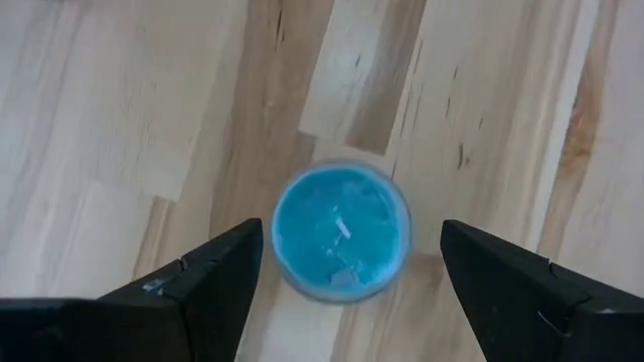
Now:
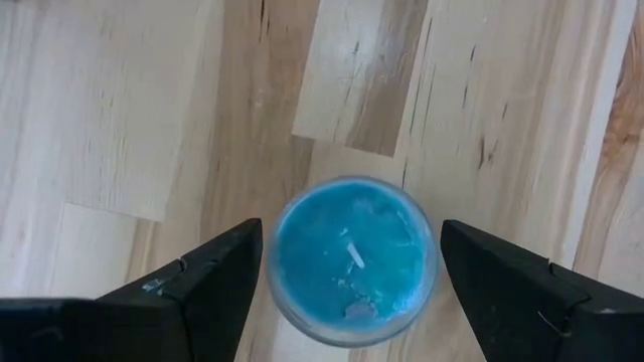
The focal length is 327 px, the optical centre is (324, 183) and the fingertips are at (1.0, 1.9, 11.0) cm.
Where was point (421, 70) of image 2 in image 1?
[411, 84]
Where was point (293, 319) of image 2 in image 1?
[287, 278]
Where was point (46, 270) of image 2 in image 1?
[66, 242]
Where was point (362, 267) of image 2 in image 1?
[348, 240]
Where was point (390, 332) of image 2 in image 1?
[369, 293]
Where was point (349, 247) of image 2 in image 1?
[338, 222]
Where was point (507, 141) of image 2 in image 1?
[482, 148]
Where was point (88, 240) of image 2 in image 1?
[107, 215]
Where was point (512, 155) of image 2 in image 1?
[486, 160]
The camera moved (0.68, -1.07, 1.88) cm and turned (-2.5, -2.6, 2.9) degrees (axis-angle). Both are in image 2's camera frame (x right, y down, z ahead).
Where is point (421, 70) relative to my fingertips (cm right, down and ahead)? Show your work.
Same point in image 1: (411, 84)
Lens distortion: small
With the camera's turn undone = (411, 84) rotated by (2.5, 2.6, -2.9) degrees = (423, 62)
Parallax in y = 62 - 70 = -8 px, too small to triangulate
Estimated depth ≈ 13.7 cm
Right of the camera = (x - centre x) · depth / focal length = (421 - 324) · 13.7 / 327 = 4.1 cm
Down from the camera = (y - centre y) · depth / focal length = (70 - 183) · 13.7 / 327 = -4.7 cm
Offset = (right, down, depth) - fingertips = (4.1, -4.7, 13.7) - (1.0, 1.9, 11.0) = (3.1, -6.6, 2.7) cm
Is that point where the fingertips would close? no
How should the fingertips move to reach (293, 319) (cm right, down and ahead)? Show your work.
Same point in image 1: (287, 278)
Lens distortion: small
With the camera's turn undone = (287, 278) rotated by (2.5, 2.6, -2.9) degrees = (307, 264)
Parallax in y = 264 - 319 = -55 px
Pixels from centre = 264 - 183 = 81 px
Depth = (focal length · move down - pixels from centre · move ahead) / parallax = (327 · (-1.07) - 81 · 1.88) / (-55) = (-349.89 - 152.28) / (-55) = -502.17 / (-55) = 9.1 cm
Right of the camera = (x - centre x) · depth / focal length = (293 - 324) · 9.1 / 327 = -0.9 cm
Down from the camera = (y - centre y) · depth / focal length = (319 - 183) · 9.1 / 327 = 3.8 cm
Offset = (right, down, depth) - fingertips = (-0.9, 3.8, 9.1) - (1.0, 1.9, 11.0) = (-1.9, 1.9, -1.9) cm
Is that point where the fingertips would close? maybe
